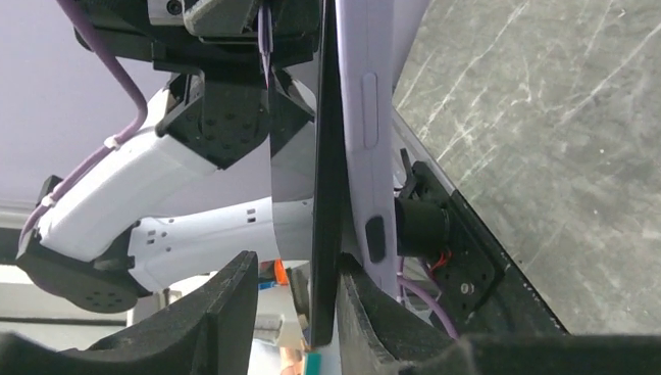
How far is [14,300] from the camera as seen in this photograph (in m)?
2.90

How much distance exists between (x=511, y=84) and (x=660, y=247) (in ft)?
0.67

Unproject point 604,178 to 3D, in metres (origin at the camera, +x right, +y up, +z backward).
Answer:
(0.196, 0.006, -0.324)

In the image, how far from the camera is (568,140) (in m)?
0.36

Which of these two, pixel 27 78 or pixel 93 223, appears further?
pixel 27 78

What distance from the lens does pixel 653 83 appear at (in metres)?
0.30

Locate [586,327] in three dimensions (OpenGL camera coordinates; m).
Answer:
(0.183, -0.101, -0.320)

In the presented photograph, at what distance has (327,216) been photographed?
126 millimetres

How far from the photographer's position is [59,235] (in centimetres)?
36.8

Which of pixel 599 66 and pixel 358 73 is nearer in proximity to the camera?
pixel 358 73

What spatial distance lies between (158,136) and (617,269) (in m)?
0.33

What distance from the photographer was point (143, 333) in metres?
0.08

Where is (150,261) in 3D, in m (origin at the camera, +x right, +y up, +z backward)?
(-0.173, -0.070, -0.414)

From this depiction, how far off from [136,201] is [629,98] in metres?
0.38

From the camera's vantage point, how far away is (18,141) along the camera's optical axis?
0.62m

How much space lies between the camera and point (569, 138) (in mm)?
358

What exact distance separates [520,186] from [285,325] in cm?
54.9

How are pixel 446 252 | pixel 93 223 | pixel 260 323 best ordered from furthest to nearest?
pixel 260 323, pixel 446 252, pixel 93 223

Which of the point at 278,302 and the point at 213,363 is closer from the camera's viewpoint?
the point at 213,363

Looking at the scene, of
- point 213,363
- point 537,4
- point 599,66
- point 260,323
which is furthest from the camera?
point 260,323

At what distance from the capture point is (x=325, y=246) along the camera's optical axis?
131 millimetres

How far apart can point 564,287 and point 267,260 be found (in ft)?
0.85

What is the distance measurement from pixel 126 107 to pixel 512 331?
56.7 centimetres
